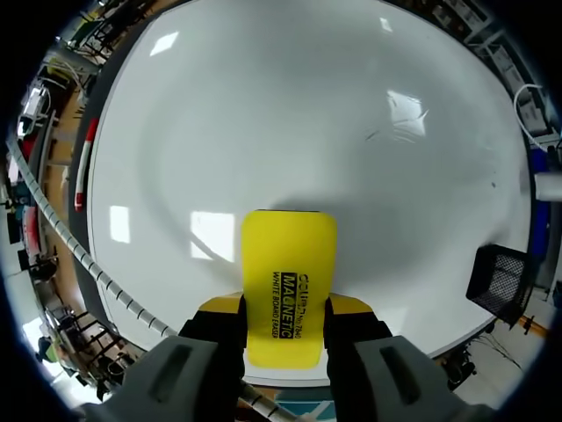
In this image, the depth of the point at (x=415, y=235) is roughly 13.5 cm.
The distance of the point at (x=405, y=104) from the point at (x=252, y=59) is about 15.5 cm.
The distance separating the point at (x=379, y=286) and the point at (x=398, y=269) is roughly 2.2 cm.
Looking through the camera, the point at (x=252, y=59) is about 13.0 cm away.
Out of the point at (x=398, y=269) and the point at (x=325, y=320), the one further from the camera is the point at (x=398, y=269).
